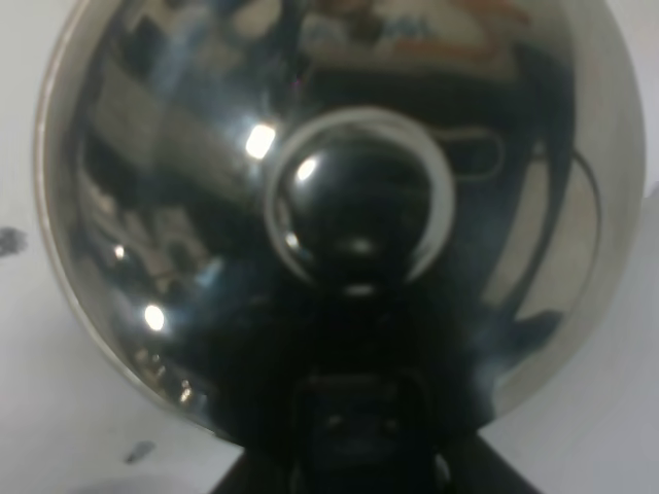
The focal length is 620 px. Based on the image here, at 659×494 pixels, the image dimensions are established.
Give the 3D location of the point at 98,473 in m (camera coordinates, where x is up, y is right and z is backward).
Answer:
(-0.085, -0.088, -0.240)

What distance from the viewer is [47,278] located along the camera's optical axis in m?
0.181

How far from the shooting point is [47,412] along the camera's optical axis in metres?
0.210

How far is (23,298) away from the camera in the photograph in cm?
18.1

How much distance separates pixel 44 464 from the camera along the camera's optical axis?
0.733 ft

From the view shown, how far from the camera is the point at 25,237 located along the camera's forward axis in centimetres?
17.1

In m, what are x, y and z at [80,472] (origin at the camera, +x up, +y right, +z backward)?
(-0.083, -0.093, -0.235)

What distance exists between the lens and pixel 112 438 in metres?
0.233

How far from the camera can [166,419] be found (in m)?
0.241

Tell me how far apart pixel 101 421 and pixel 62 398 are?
0.021m

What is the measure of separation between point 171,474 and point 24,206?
14.5cm

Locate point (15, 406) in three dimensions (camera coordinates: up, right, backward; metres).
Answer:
(-0.050, -0.101, -0.202)

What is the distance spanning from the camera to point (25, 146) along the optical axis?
0.156 m

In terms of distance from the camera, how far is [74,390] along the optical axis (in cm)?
21.1

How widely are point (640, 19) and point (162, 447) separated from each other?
0.244 m

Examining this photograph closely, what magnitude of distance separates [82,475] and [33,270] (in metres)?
0.099
